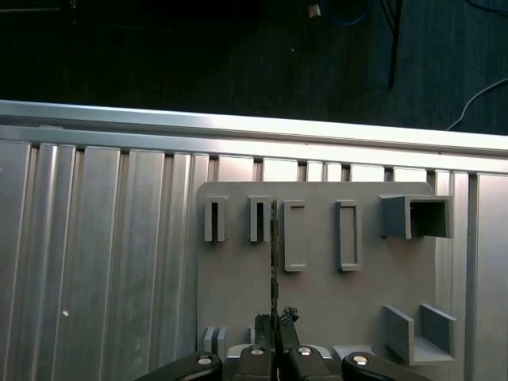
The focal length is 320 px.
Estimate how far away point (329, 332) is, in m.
0.27
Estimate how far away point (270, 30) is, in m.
1.09
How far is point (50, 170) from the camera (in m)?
0.27
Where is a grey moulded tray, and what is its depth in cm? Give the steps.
Position in the image: (357, 248)
Endpoints: (198, 273), (434, 273)
Size in pixels = 434 - 198 = 236 px
Real size: about 20.4 cm
Distance from the camera = focal length * real size / size in pixels = 320 * 20.4 / 236 = 27.7 cm
